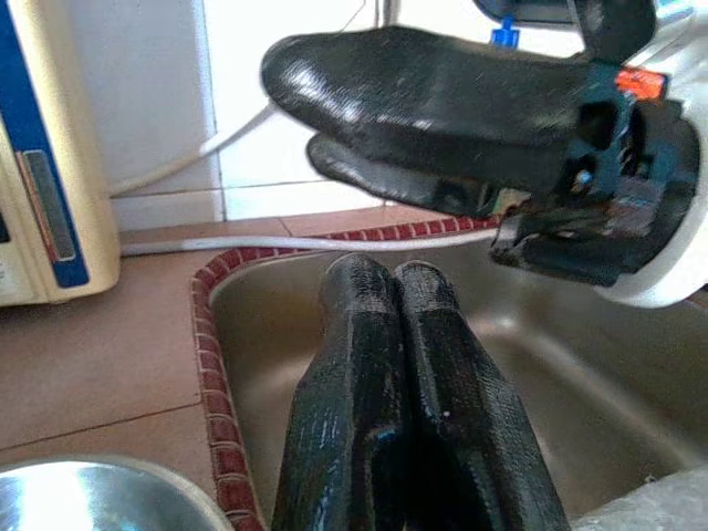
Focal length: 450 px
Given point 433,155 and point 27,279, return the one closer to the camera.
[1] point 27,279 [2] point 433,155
2
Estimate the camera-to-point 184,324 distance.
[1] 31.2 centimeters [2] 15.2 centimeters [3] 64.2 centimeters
1
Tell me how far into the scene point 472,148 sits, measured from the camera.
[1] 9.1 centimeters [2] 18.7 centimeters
1
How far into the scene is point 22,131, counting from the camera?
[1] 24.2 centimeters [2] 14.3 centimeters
1
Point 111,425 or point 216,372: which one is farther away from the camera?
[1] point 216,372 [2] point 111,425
1
